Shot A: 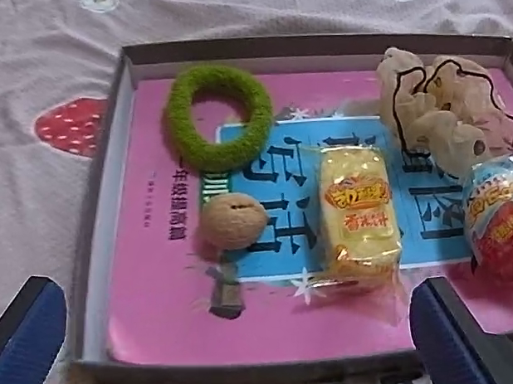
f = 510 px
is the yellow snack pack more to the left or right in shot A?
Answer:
right
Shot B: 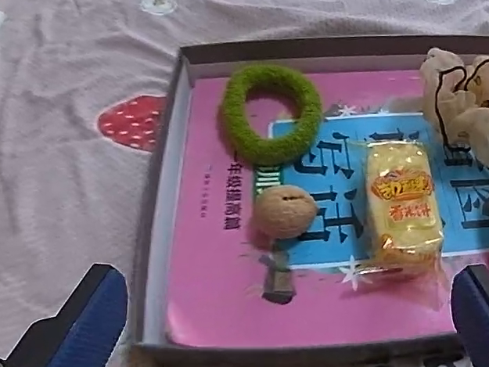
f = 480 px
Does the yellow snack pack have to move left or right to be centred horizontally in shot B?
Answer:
left
